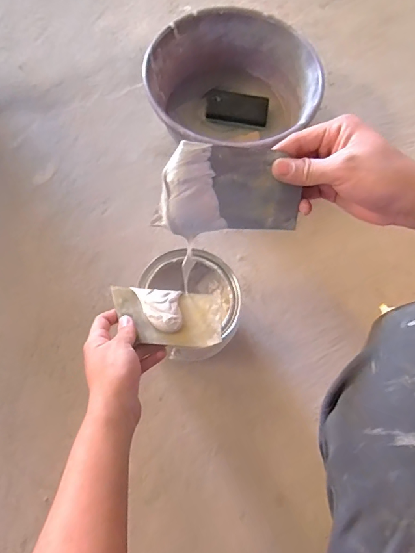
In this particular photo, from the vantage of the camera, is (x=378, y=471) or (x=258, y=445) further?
(x=258, y=445)

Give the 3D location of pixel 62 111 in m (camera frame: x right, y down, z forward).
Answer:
(-0.319, -0.364, 0.877)

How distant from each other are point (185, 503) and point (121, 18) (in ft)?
3.598

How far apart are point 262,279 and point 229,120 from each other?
365mm

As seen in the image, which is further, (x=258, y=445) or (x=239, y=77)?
(x=239, y=77)

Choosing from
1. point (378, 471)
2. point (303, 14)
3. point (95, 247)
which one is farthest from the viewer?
point (303, 14)

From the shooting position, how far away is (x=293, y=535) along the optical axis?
0.623m

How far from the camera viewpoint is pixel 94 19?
39.30 inches

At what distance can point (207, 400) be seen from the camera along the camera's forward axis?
27.61 inches

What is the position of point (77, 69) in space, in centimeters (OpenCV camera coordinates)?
(-30.8, -49.1, 94.4)

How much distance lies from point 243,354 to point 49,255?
42.3 centimetres

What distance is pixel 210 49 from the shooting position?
2.905 ft

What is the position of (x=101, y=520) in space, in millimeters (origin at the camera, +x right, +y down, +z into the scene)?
(-84, 193, 311)

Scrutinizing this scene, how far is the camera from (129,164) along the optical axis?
0.844 m

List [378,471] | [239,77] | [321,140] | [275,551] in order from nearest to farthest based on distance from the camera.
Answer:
[378,471] → [321,140] → [275,551] → [239,77]

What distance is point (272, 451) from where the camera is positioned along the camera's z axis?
681mm

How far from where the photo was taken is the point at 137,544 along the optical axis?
2.012ft

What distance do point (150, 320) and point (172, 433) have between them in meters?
0.279

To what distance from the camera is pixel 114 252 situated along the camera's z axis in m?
0.761

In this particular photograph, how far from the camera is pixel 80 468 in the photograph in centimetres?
33.8

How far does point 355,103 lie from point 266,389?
27.06 inches

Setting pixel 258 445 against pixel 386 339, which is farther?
pixel 258 445

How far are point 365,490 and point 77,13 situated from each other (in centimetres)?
116.4
